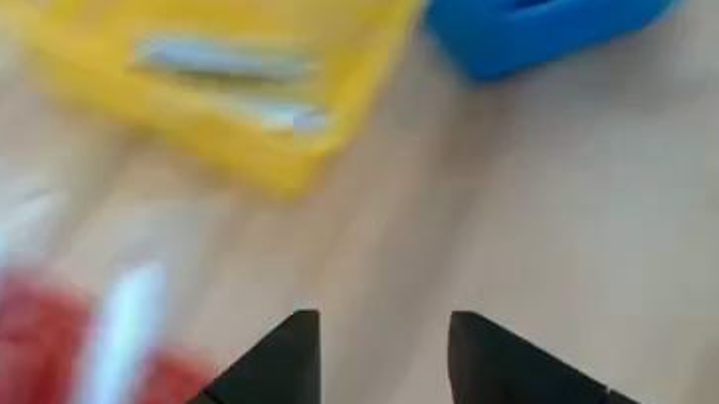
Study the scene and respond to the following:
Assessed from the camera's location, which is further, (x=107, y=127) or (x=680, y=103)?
(x=680, y=103)

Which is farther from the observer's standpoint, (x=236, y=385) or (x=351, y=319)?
(x=351, y=319)

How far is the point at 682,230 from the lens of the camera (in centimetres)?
29.4

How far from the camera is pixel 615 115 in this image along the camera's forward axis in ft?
1.067

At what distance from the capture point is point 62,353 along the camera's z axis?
170mm

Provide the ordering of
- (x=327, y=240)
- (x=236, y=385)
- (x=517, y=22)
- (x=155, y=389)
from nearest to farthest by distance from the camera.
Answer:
(x=236, y=385) < (x=155, y=389) < (x=327, y=240) < (x=517, y=22)

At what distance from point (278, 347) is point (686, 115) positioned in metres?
0.307

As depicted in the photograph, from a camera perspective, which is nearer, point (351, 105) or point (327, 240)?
point (351, 105)

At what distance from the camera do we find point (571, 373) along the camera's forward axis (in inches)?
3.14

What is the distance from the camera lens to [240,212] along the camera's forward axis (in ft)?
0.874

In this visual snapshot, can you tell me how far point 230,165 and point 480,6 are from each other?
0.132 m

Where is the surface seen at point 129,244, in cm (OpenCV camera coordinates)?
(-9.2, 1.7, 25.1)

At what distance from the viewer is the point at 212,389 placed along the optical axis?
0.075 metres

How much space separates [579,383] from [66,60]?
23.6cm

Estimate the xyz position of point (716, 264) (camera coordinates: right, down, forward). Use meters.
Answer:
(0.157, 0.028, 0.287)

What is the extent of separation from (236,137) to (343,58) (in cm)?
9.0

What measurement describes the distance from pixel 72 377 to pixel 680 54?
338 millimetres

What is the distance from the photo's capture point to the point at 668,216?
297mm

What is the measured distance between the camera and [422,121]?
1.003ft

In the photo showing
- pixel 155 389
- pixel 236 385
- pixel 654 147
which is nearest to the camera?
pixel 236 385

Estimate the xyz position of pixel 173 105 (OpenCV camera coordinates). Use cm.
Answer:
(-7.2, -3.7, 24.6)

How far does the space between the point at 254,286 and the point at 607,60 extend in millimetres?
223

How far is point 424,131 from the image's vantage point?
0.994 feet
